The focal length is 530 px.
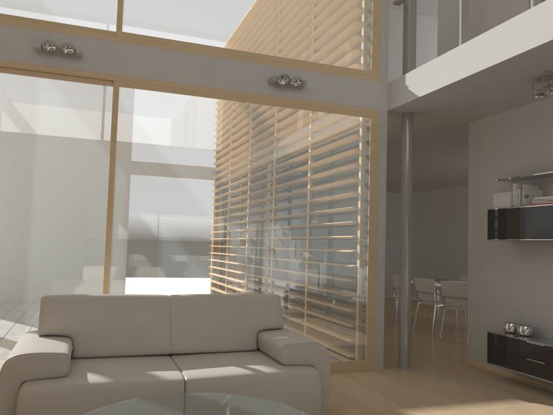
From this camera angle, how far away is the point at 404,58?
5.74 m

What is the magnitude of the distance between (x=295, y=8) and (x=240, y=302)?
3.03m

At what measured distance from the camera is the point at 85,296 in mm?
3805

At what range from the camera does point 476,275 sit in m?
5.80

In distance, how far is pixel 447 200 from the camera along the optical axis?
12.4 metres

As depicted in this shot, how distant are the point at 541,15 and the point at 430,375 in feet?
11.1

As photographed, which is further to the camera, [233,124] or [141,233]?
[233,124]

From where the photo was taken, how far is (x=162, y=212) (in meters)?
4.80

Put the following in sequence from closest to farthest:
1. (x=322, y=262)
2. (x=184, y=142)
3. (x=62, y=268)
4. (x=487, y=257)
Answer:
(x=62, y=268) → (x=184, y=142) → (x=322, y=262) → (x=487, y=257)

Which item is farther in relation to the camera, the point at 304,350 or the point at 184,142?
the point at 184,142

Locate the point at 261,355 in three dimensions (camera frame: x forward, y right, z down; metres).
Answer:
(3.90, -0.11, 1.09)

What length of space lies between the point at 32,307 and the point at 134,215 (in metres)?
1.11

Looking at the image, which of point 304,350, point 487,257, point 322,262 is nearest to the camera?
point 304,350

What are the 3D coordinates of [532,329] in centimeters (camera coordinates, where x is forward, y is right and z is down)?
(491, 238, 113)

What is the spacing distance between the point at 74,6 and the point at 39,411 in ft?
11.1

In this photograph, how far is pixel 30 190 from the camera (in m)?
4.48

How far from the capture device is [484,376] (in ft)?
17.3

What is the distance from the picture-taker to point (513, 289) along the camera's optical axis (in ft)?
17.3

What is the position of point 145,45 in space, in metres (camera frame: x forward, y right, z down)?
(4.84, -1.18, -1.46)

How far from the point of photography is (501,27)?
4.10 m

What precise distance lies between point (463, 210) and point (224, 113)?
823cm

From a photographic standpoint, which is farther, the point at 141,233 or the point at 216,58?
the point at 216,58

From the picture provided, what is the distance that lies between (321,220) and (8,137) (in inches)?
114
